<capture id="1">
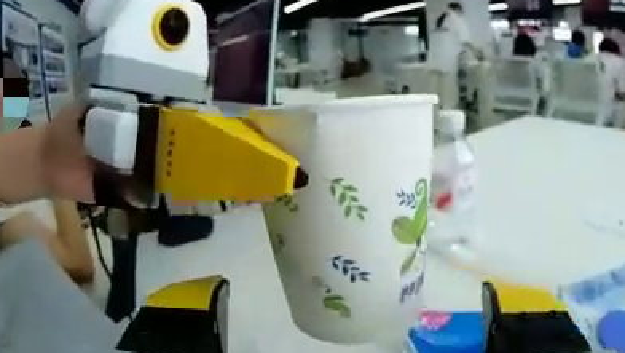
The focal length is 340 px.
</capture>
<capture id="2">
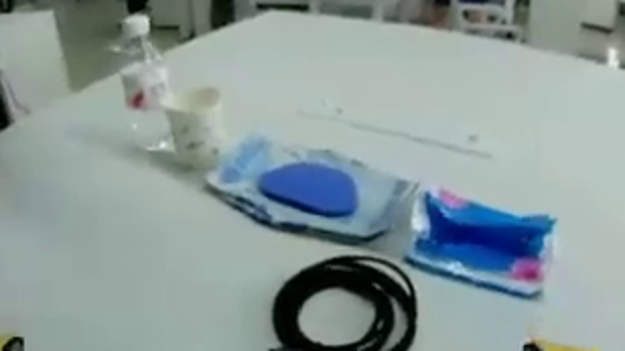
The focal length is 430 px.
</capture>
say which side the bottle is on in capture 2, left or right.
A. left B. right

A.

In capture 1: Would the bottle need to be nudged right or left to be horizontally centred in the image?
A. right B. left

B.

